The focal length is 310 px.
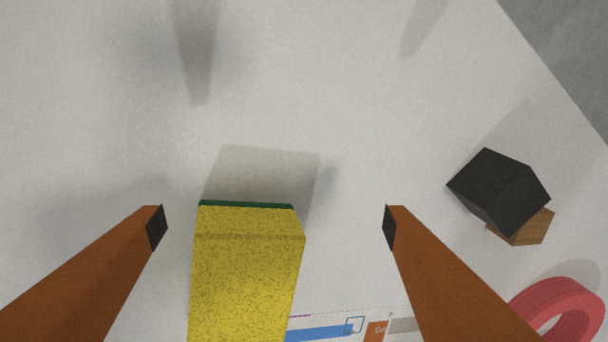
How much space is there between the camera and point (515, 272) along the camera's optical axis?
0.29 m

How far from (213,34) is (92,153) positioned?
0.286 ft

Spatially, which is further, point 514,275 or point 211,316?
point 514,275

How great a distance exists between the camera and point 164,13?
0.474ft

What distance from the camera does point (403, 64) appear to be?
182 mm

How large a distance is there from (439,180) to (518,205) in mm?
49

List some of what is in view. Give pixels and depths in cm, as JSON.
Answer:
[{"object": "cube", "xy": [499, 191], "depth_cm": 19.2}, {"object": "sponge", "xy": [243, 271], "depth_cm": 16.5}]

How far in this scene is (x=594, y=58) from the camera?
127.5 centimetres

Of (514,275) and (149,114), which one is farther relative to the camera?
(514,275)

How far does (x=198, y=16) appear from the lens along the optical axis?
148mm

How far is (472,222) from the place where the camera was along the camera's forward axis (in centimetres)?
24.8

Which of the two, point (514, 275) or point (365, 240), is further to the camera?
point (514, 275)

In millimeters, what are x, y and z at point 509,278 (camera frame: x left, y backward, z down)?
(-191, -288, 100)

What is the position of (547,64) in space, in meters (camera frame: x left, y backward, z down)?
(-0.967, -1.231, -0.424)

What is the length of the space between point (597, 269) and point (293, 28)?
15.18 inches

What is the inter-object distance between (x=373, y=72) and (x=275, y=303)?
0.476 feet

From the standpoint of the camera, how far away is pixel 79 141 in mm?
157

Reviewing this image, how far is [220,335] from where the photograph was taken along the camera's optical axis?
17.9 centimetres
